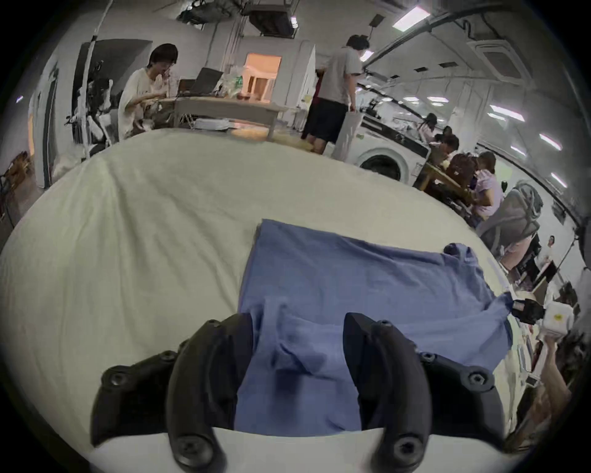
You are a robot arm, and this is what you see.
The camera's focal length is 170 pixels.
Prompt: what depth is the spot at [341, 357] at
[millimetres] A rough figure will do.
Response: 144 millimeters

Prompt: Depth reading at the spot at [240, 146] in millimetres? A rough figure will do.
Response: 572 millimeters

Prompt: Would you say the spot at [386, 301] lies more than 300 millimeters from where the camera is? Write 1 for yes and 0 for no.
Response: 0

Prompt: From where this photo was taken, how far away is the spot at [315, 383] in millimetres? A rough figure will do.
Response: 120 millimeters

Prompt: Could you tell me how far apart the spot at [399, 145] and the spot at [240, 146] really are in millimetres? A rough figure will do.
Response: 1018 millimeters

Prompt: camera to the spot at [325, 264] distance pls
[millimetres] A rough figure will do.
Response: 227 millimeters

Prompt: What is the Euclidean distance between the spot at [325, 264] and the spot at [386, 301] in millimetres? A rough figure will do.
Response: 102 millimeters

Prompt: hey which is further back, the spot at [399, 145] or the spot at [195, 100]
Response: the spot at [399, 145]

